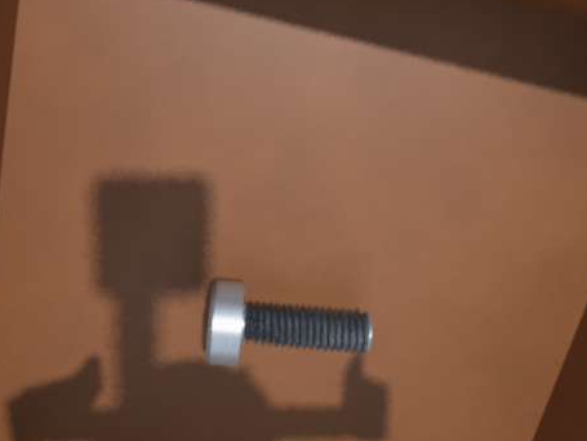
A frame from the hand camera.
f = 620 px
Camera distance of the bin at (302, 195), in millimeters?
~228 mm.
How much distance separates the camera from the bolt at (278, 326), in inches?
~8.7 in.
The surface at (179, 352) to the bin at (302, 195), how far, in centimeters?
~7.9 cm.
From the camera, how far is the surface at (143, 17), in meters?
~0.207 m.
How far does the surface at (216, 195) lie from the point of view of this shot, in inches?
~8.9 in.
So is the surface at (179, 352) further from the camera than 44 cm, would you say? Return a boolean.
False
